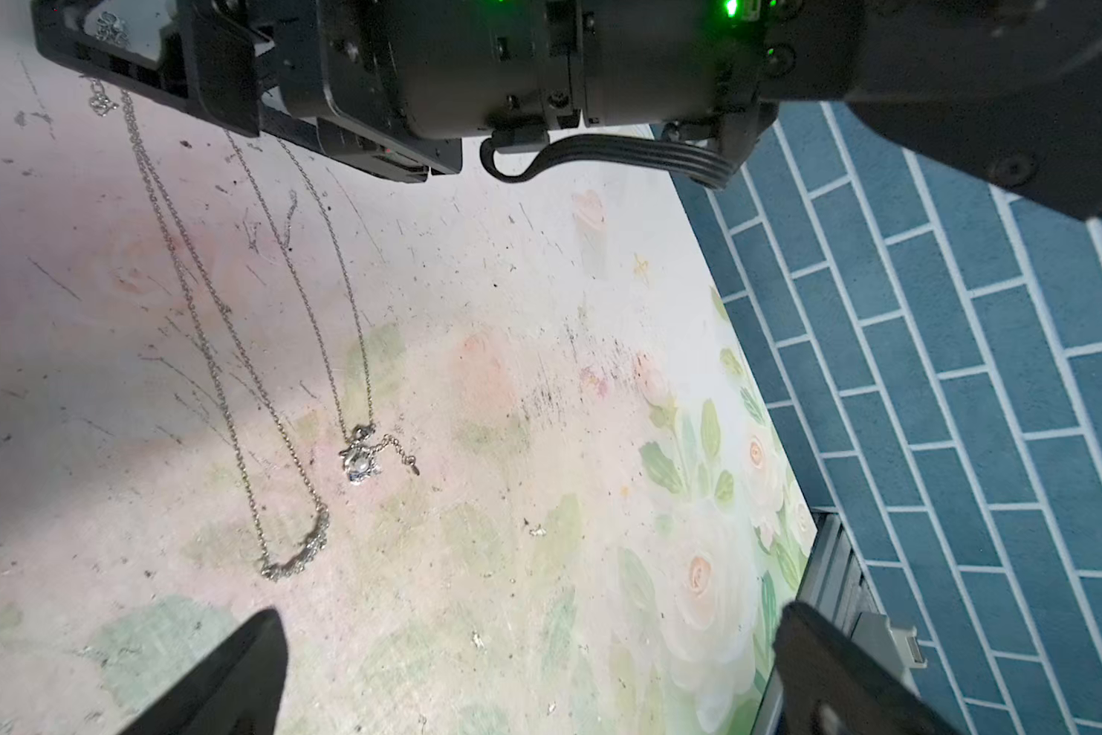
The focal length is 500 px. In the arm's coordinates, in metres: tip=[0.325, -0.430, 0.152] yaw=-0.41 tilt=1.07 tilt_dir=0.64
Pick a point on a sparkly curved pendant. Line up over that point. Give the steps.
Sparkly curved pendant: pixel (273, 570)
Going straight down, the gripper lands at: (287, 583)
Offset right in the image ≈ -0.006 m
Offset up in the image ≈ 0.005 m
Image right, in the arm's axes = (cos(yaw), sin(yaw)) = (cos(-0.41), sin(-0.41)) = (0.917, -0.399)
Image up, in the arm's axes = (-sin(yaw), cos(yaw)) = (0.399, 0.917)
Move = offset right × image right + offset up × image up = -0.006 × (0.917, -0.399) + 0.005 × (0.399, 0.917) = (-0.004, 0.007) m
Goal = tip + move = (0.325, -0.430) + (-0.004, 0.007) = (0.321, -0.423) m
Distance to move = √((-0.004)² + 0.007²) = 0.008 m
Lined up before the move (within 0.02 m)? 0.008 < 0.02, so yes
